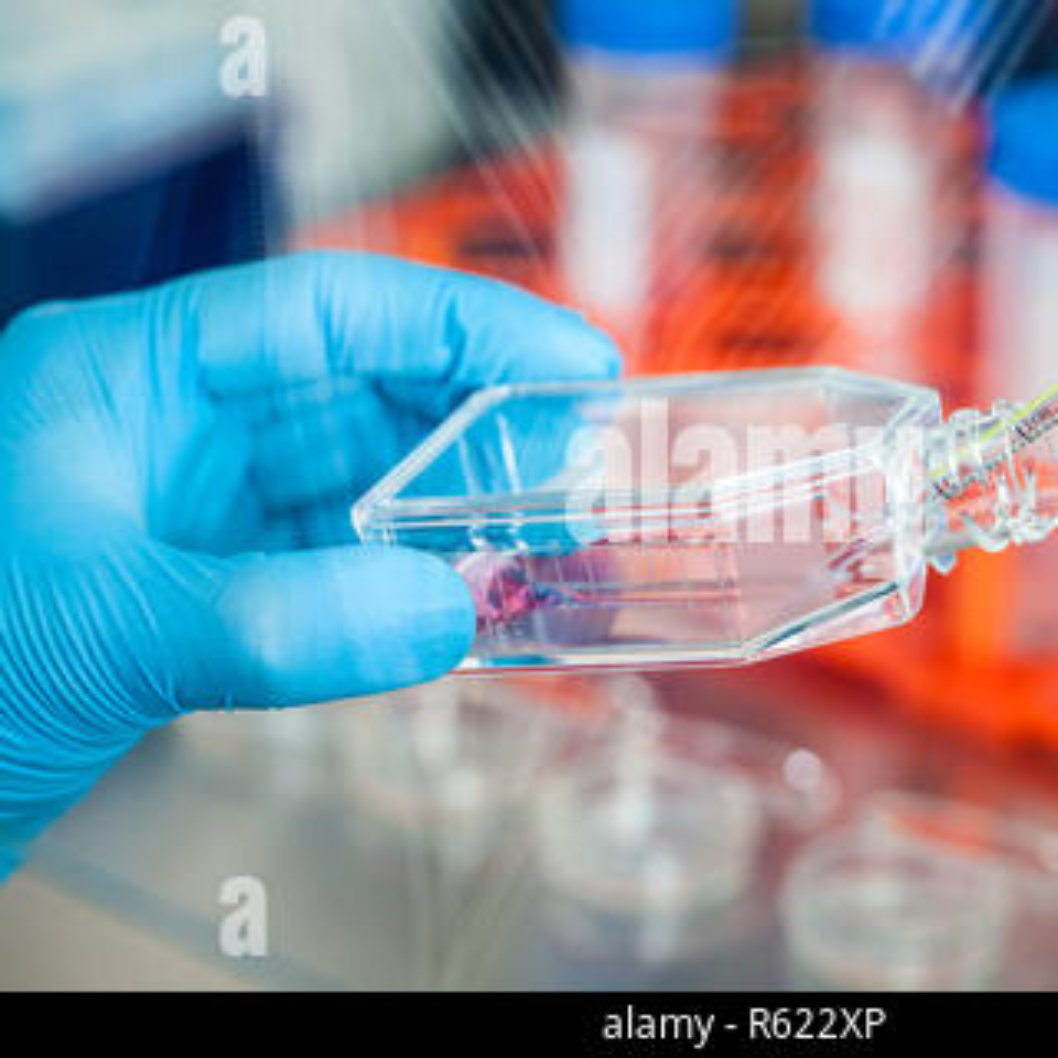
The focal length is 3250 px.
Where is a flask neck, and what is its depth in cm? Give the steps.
Location: (986, 487)
Edge pixels: (947, 570), (1006, 401)
Size in the image = √((1006 - 947)² + (570 - 401)²) = 179 px
Actual size ≈ 2.5 cm
Depth = focal length × actual size / size in the image = 3250 × 2.5 / 179 = 45.4 cm
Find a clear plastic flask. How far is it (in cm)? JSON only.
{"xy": [705, 514], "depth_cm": 45.2}
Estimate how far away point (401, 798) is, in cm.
60.6
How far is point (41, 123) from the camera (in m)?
0.698
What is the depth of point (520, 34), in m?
0.696
